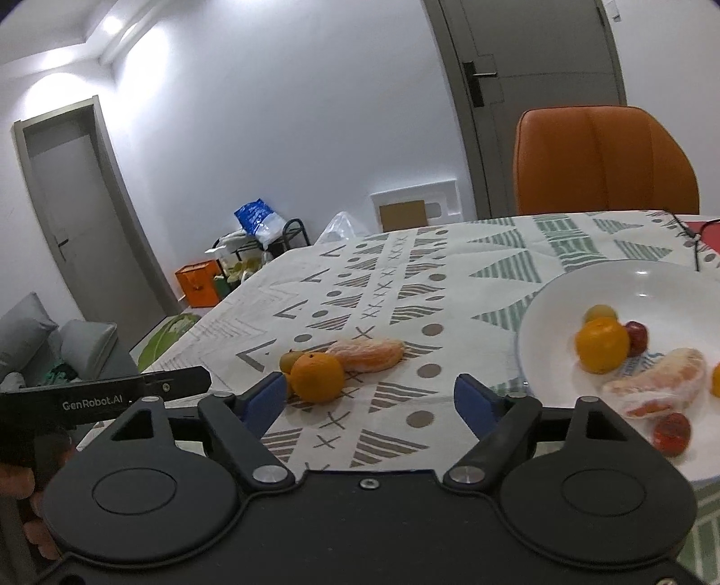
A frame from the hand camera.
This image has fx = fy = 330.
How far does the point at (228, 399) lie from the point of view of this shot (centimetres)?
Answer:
9.4
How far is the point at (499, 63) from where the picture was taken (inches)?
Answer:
46.1
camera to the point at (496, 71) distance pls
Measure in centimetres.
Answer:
120.0
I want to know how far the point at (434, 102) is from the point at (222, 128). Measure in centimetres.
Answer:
126.6
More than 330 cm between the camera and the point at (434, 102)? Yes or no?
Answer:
no
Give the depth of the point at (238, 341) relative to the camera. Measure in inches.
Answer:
14.0
